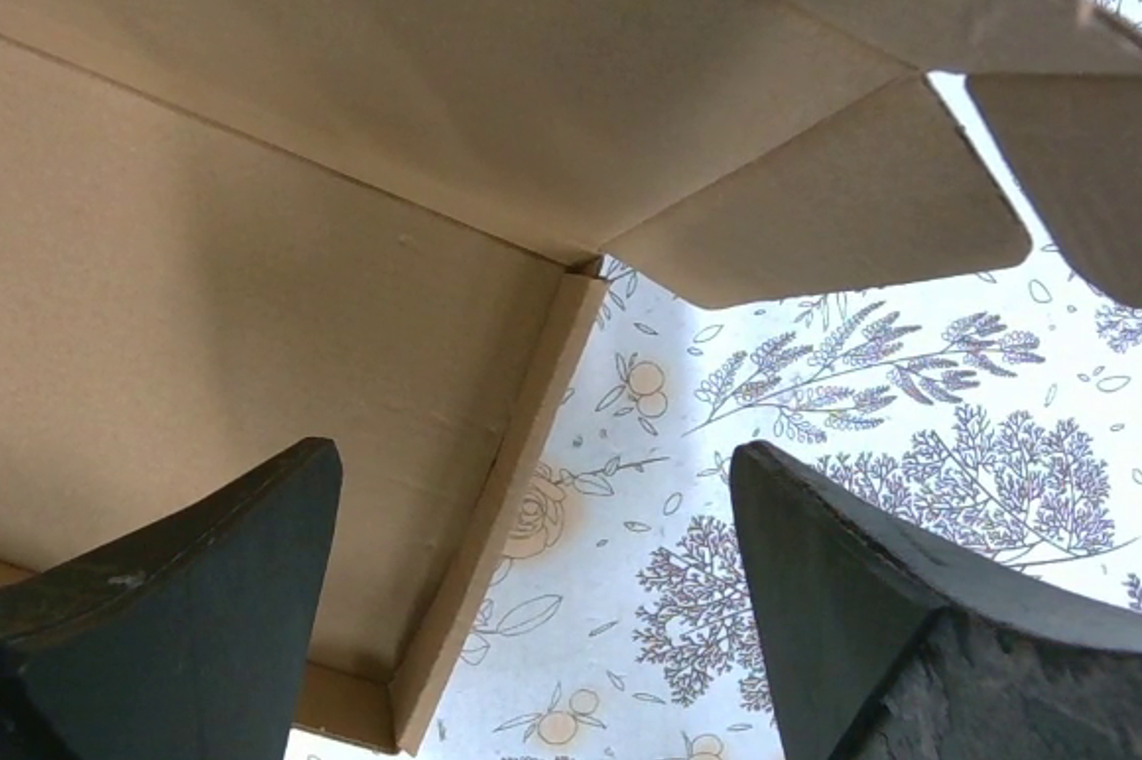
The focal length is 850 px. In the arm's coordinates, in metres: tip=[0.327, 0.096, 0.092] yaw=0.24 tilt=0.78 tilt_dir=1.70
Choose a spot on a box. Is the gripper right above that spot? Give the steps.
Box: at (184, 160)
Going straight down, the gripper lands at: (501, 392)
Offset right in the image ~ -0.082 m
Offset up in the image ~ 0.062 m
Image right, in the arm's axes = (cos(yaw), sin(yaw)) = (cos(0.24), sin(0.24)) = (0.971, 0.238)
Image up, in the arm's axes = (-sin(yaw), cos(yaw)) = (-0.238, 0.971)
Move = offset right * image right + offset up * image up = -0.082 * (0.971, 0.238) + 0.062 * (-0.238, 0.971) = (-0.094, 0.041) m
New position = tip + move = (0.327, 0.096) + (-0.094, 0.041) = (0.233, 0.137) m
Distance to move = sqrt((-0.094)**2 + 0.041**2) = 0.103 m
Lined up (within 0.02 m)? 0.103 >= 0.02, so no
